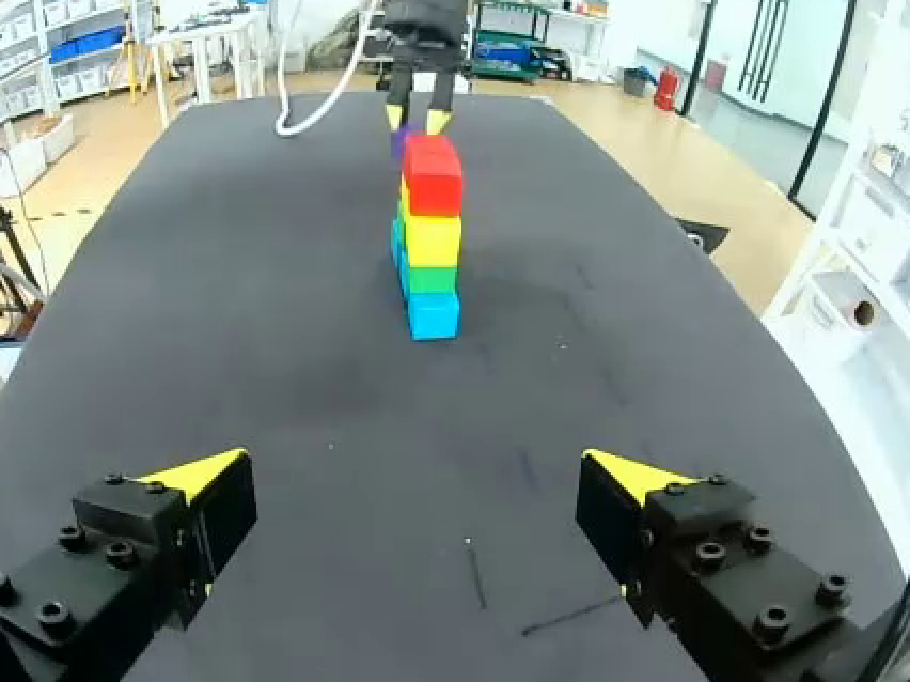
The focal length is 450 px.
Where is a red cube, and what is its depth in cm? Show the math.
Location: (434, 180)
Endpoints: (404, 175), (462, 175)
Size in the image = 462 - 404 = 58 px
Real size ≈ 3.4 cm
Depth = focal length × real size / size in the image = 450 × 3.4 / 58 = 26.4 cm
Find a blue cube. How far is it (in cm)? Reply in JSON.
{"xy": [434, 313], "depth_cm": 30.5}
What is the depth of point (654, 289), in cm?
37.9
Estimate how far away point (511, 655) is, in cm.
16.3
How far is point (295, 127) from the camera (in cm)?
58.3
